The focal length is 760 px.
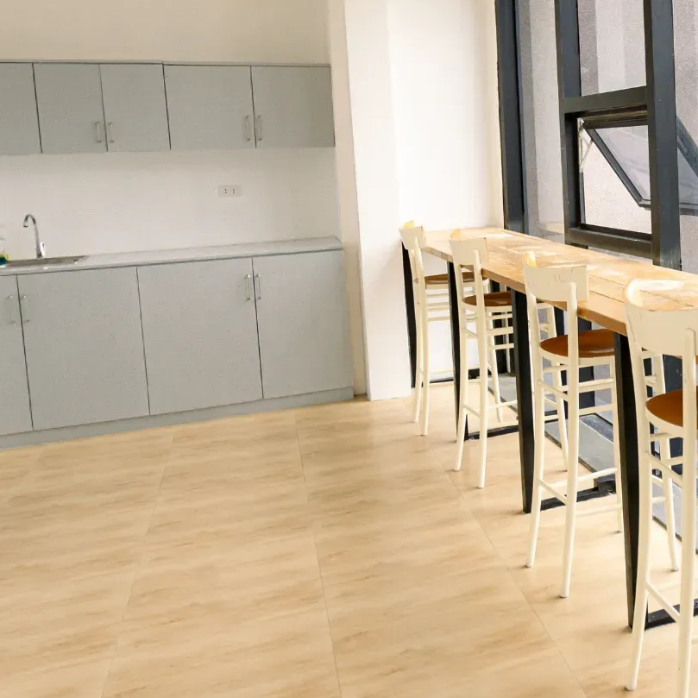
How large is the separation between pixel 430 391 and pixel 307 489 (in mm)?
1436

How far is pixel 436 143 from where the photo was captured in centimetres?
486

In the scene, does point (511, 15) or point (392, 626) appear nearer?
point (392, 626)

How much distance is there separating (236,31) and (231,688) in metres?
3.90

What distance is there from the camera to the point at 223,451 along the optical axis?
166 inches

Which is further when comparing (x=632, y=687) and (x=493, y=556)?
(x=493, y=556)

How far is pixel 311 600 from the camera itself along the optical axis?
9.16 ft

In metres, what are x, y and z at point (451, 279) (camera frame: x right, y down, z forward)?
(0.53, -0.36, 3.86)

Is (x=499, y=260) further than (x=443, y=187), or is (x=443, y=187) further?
(x=443, y=187)

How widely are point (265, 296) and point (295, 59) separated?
1644mm

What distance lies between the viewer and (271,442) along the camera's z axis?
4294mm

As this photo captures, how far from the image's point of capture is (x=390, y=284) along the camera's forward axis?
4702 mm

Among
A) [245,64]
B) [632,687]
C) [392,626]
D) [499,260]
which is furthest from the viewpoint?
[245,64]

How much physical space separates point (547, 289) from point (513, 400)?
7.26ft

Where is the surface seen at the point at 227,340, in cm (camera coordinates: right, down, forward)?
(-70, -7, 463)

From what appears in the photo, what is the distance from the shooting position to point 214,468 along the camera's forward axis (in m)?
4.03

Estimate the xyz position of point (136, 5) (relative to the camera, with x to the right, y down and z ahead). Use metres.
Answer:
(-1.33, -2.17, 4.68)

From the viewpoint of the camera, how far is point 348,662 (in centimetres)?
245

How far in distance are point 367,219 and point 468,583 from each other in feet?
8.01

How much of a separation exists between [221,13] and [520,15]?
195 centimetres

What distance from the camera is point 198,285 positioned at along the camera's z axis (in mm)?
4536

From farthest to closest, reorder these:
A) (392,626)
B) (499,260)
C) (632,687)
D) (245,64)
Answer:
1. (245,64)
2. (499,260)
3. (392,626)
4. (632,687)

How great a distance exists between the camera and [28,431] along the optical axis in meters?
4.55
